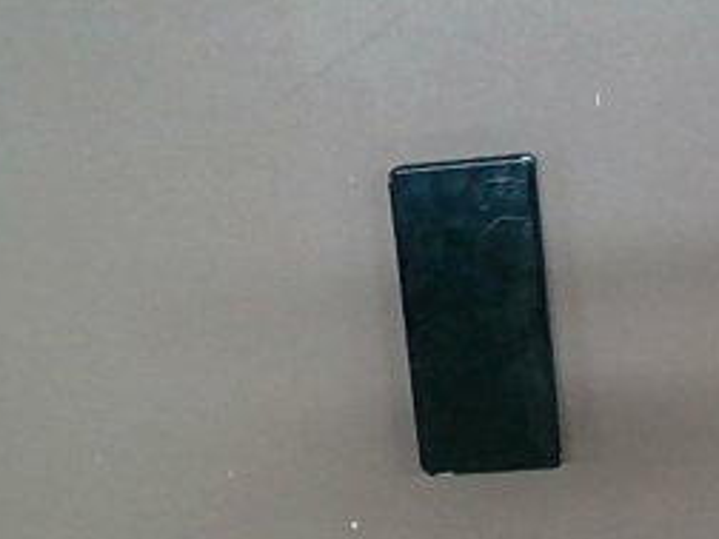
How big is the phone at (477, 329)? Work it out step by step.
Actual size ≈ 15.8 cm
Endpoints: (460, 159), (492, 472)
Size in pixels = √((492 - 460)² + (472 - 159)²) = 315 px
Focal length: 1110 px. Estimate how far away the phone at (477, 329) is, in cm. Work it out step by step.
Depth = focal length · actual size / size in pixels = 1110 · 15.8 / 315 = 55.7 cm
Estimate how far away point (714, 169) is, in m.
0.539
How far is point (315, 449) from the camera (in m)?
0.571
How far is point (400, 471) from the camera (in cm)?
57.0
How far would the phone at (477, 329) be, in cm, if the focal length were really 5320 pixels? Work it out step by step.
Depth = focal length · actual size / size in pixels = 5320 · 15.8 / 315 = 266.8 cm
